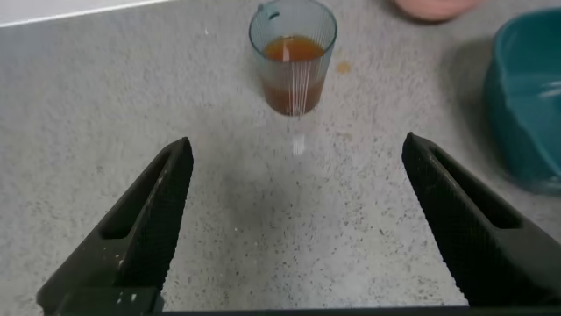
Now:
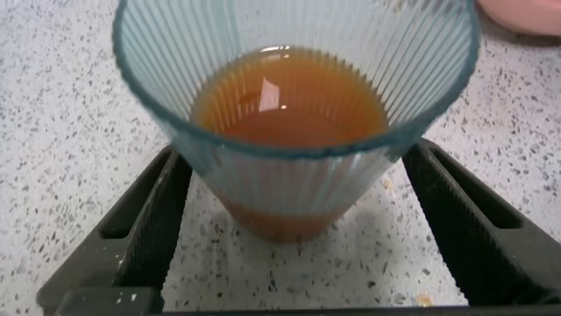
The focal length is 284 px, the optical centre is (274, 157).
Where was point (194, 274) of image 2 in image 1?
[254, 127]
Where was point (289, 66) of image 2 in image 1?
[290, 42]
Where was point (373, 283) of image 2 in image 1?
[325, 129]
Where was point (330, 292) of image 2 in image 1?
[307, 132]
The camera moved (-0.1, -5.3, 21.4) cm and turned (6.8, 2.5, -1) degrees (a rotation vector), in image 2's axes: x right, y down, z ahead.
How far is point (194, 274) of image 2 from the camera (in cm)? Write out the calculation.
Match in image 1: (254, 127)
Lens distortion: small
Without the rotation = (254, 127) rotated by (-6.8, -2.5, 1) degrees = (242, 160)
Disparity in y = 160 − 274 = -114 px
Pixels from centre = 160 − 157 = 3 px
Depth = (focal length × move down − pixels from centre × move ahead) / disparity = (284 × (-5.3) − 3 × 21.4) / (-114) = (-1505.2 − 64.2) / (-114) = -1569.4 / (-114) = 13.8 cm
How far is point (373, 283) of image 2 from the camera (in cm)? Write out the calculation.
Match in image 1: (325, 129)
Lens distortion: small
Without the rotation = (325, 129) rotated by (-6.8, -2.5, 1) degrees = (312, 164)
Disparity in y = 164 − 283 = -119 px
Pixels from centre = 164 − 157 = 7 px
Depth = (focal length × move down − pixels from centre × move ahead) / disparity = (284 × (-5.3) − 7 × 21.4) / (-119) = (-1505.2 − 149.8) / (-119) = -1655 / (-119) = 13.9 cm
